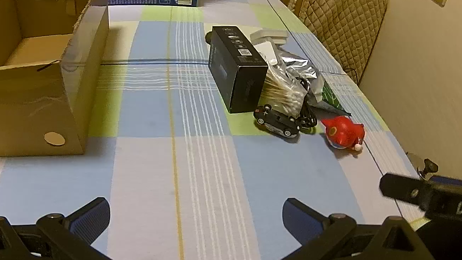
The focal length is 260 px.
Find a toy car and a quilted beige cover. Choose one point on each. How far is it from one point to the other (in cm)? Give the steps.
Toy car: at (283, 124), depth ~ 34.1 cm
Quilted beige cover: at (344, 6), depth ~ 76.9 cm
Gap in the image plane ~ 62.0 cm
Depth gap = 76.9 - 34.1 = 42.8 cm
Total distance = sqrt(gap in the image plane**2 + depth gap**2) = sqrt(62.0**2 + 42.8**2) = 75.3 cm
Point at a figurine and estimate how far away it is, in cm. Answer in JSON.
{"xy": [342, 133], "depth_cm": 31.9}
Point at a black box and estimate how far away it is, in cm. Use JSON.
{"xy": [238, 68], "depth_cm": 32.0}
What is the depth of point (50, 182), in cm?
26.3
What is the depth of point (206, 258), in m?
0.23
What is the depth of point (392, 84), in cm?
81.6
